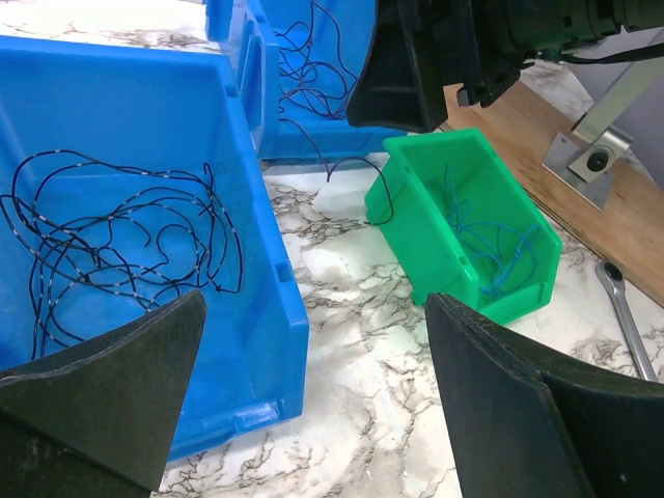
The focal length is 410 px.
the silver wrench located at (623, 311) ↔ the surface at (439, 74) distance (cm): 39
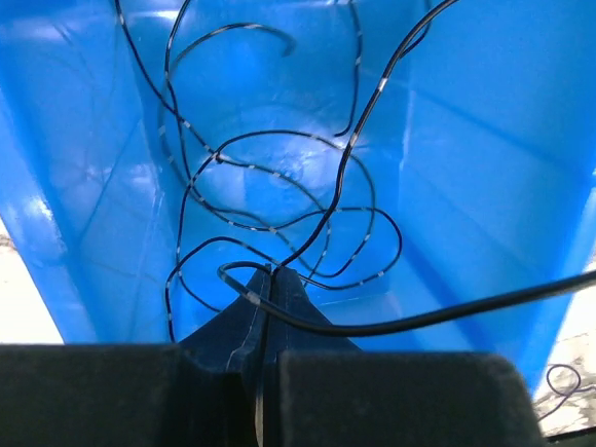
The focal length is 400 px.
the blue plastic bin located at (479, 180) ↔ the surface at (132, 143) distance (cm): 13
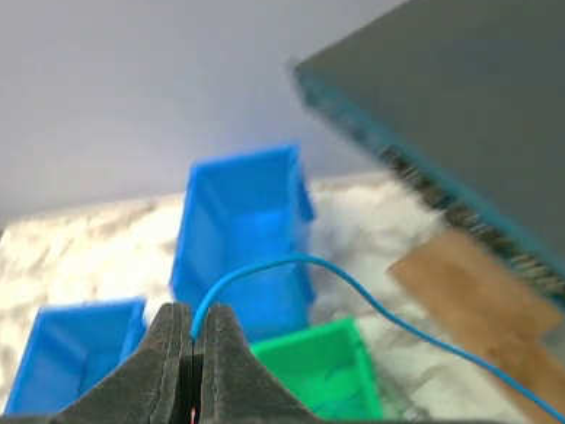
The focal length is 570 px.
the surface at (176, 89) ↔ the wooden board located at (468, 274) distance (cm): 44
